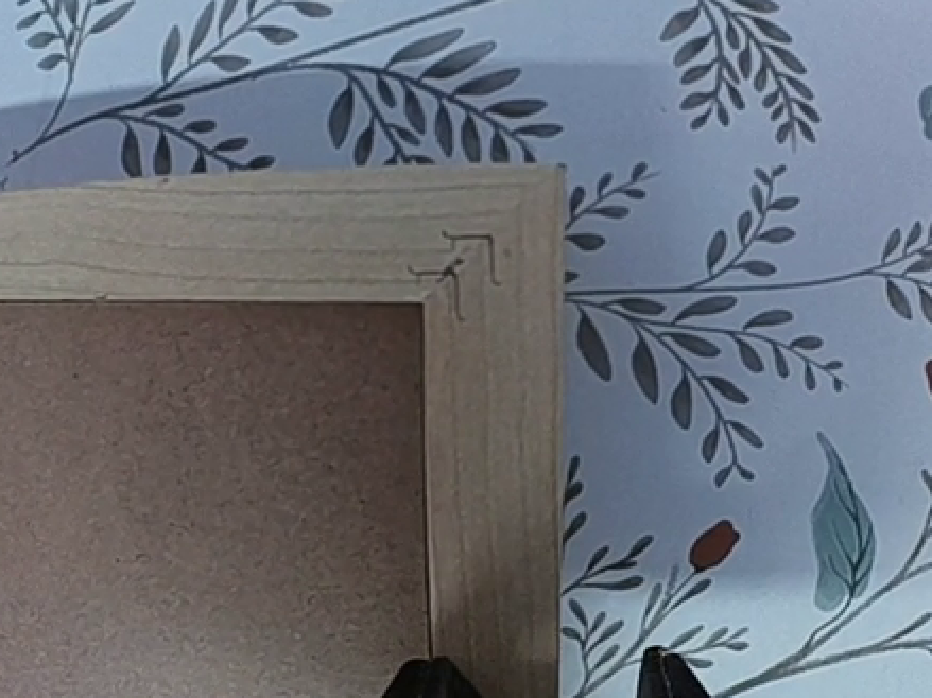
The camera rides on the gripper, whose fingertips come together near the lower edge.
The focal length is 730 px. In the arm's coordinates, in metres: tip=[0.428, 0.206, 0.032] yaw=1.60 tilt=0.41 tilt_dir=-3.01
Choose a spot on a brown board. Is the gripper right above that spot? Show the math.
Brown board: at (139, 603)
Going straight down, the gripper lands at: (542, 689)
Gap right in the picture ~ -0.077 m
Gap up in the picture ~ 0.000 m
Picture right, in the arm's axes = (cos(yaw), sin(yaw)) = (cos(1.60), sin(1.60)) = (-0.029, 1.000)
Picture up, in the arm's axes = (-sin(yaw), cos(yaw)) = (-1.000, -0.029)
Move = gap right * picture right + gap up * picture up = -0.077 * (-0.029, 1.000) + 0.000 * (-1.000, -0.029) = (0.002, -0.077) m
Goal = tip + move = (0.428, 0.206) + (0.002, -0.077) = (0.430, 0.129) m
Distance to move = sqrt(0.002**2 + (-0.077)**2) = 0.077 m
Lined up (within 0.02 m)? 0.077 >= 0.02, so no
